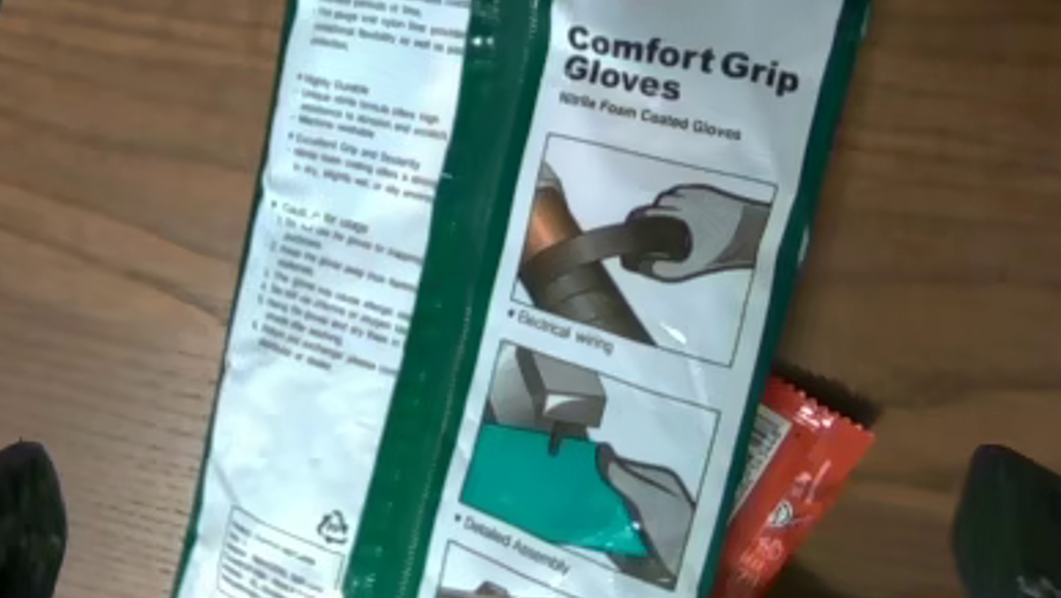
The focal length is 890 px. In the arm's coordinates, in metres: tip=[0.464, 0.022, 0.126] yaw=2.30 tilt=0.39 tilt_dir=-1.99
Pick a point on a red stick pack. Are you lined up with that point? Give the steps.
Red stick pack: pixel (810, 443)
Where the gripper would land: (578, 329)
Error right in the picture ≈ 0.053 m
Error up in the picture ≈ -0.032 m
Picture right, in the arm's axes = (cos(yaw), sin(yaw)) = (cos(2.30), sin(2.30)) = (-0.666, 0.746)
Picture up, in the arm's axes = (-sin(yaw), cos(yaw)) = (-0.746, -0.666)
Move = error right × picture right + error up × picture up = 0.053 × (-0.666, 0.746) + (-0.032) × (-0.746, -0.666) = (-0.011, 0.061) m
Target = tip + move = (0.464, 0.022) + (-0.011, 0.061) = (0.453, 0.083) m
Length of the move = √((-0.011)² + 0.061²) = 0.062 m
Lined up (within 0.02 m)? 0.062 ≥ 0.02, so no
